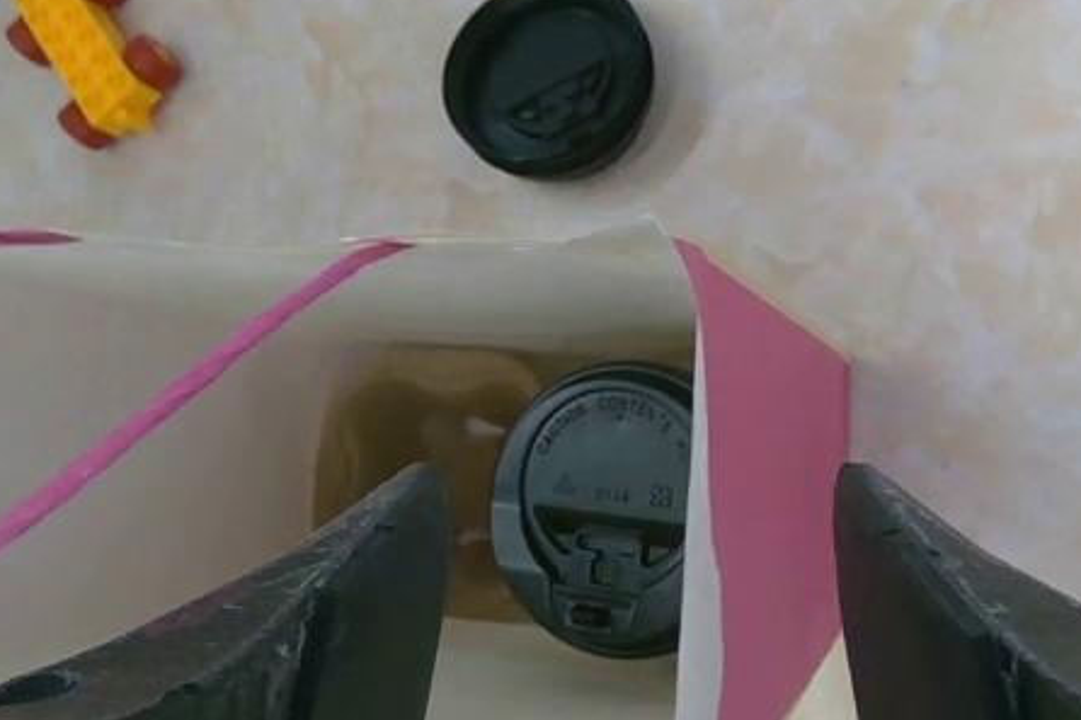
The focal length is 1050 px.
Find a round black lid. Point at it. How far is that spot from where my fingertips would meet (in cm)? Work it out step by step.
Where the fingertips would meet: at (641, 484), depth ≈ 14.9 cm
Round black lid: at (551, 54), depth ≈ 46.7 cm
Forward = object depth - fingertip depth = 46.7 - 14.9 = 31.8 cm
Right of the fingertips ≈ -4.9 cm
Down from the fingertips ≈ -14.7 cm
Total distance = sqrt(forward^2 + right^2 + down^2) = sqrt(31.8^2 + (-4.9)^2 + (-14.7)^2) = 35.4 cm
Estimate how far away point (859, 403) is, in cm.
42.8
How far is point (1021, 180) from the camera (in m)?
0.42
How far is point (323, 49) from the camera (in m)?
0.52
